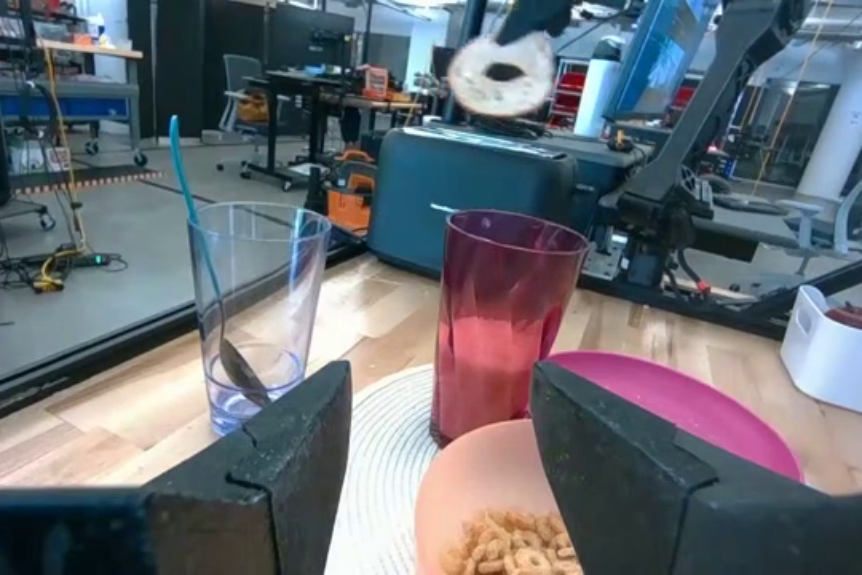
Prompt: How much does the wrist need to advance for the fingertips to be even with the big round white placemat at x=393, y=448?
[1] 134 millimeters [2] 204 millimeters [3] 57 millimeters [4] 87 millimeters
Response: 2

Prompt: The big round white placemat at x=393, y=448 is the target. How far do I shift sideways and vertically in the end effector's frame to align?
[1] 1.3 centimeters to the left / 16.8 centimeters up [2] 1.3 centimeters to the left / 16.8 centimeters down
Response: 2

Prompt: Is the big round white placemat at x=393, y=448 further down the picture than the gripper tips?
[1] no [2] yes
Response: 2

